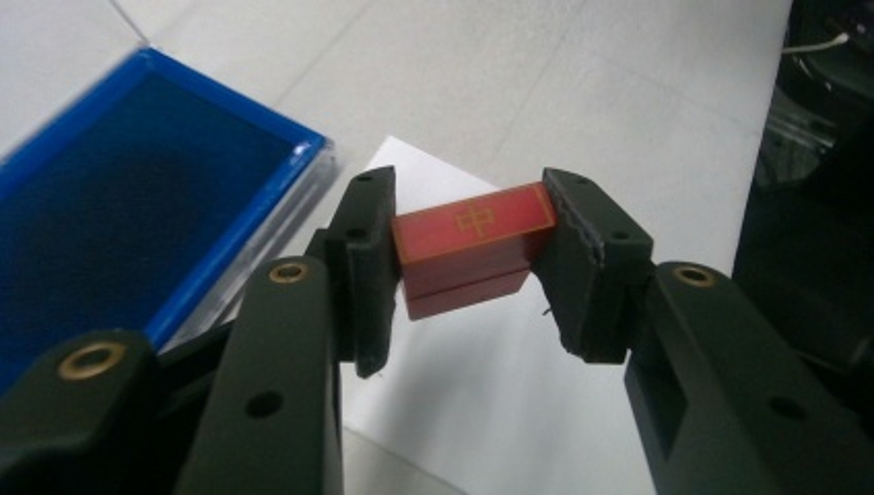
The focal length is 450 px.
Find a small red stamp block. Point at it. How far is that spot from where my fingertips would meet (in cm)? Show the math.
Where the fingertips would meet: pixel (456, 228), depth: about 10.8 cm
Small red stamp block: pixel (468, 242), depth: about 9.4 cm
Ahead = object depth - fingertip depth = 9.4 - 10.8 = -1.4 cm
Right of the fingertips: about 0.2 cm
Down from the fingertips: about 0.3 cm
Distance = sqrt(ahead^2 + right^2 + down^2) = sqrt((-1.4)^2 + 0.2^2 + 0.3^2) = 1.4 cm
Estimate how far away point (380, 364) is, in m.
0.087
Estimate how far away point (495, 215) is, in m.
0.097
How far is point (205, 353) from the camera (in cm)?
7.2
